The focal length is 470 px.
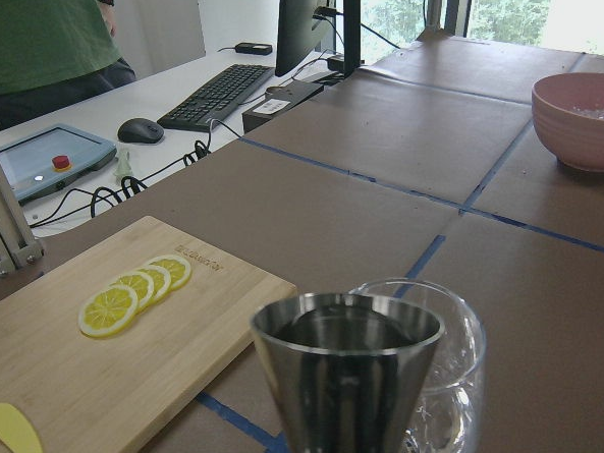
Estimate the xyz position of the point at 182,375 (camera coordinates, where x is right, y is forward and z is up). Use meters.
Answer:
(-0.101, 0.399, -0.126)

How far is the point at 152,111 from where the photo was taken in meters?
1.185

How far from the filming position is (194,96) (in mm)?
1211

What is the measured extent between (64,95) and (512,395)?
1306 millimetres

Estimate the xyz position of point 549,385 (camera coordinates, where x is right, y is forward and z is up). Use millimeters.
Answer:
(207, 391, -133)

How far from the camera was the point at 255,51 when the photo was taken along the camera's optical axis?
60.77 inches

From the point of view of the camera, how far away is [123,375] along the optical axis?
1.313ft

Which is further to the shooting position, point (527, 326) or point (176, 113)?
point (176, 113)

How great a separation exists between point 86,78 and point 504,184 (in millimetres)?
1150

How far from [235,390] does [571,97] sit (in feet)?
2.235

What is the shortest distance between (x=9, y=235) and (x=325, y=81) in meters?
0.806

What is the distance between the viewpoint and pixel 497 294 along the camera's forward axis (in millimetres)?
481

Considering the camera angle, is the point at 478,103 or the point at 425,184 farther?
the point at 478,103

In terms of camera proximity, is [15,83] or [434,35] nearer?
[15,83]

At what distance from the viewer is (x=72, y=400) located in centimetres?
38.1

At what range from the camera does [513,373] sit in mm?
403

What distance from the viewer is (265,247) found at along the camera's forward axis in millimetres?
562

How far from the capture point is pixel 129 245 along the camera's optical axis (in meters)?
0.550

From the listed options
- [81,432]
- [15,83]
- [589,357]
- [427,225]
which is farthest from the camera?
[15,83]

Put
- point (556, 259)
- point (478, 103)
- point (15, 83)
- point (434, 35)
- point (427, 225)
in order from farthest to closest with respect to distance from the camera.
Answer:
point (434, 35) > point (15, 83) > point (478, 103) > point (427, 225) > point (556, 259)

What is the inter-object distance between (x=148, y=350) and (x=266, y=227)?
22.7 centimetres

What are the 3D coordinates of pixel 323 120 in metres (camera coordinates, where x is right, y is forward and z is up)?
(0.039, 0.866, 0.193)

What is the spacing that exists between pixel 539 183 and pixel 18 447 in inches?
25.90
